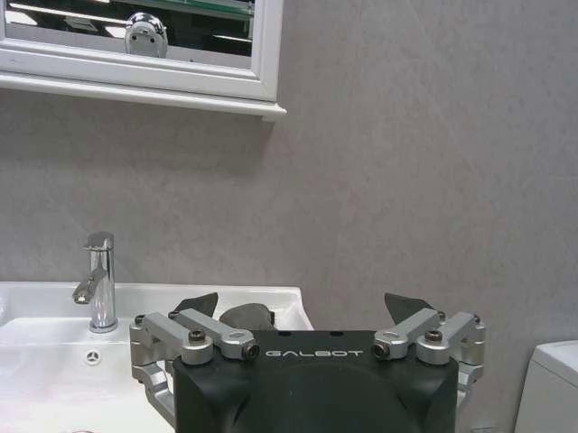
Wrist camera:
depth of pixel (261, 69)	61.4 centimetres
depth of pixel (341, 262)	83.0 centimetres
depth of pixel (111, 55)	57.5 centimetres
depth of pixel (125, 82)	58.1 centimetres
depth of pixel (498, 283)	91.7 centimetres
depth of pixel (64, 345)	63.2 centimetres
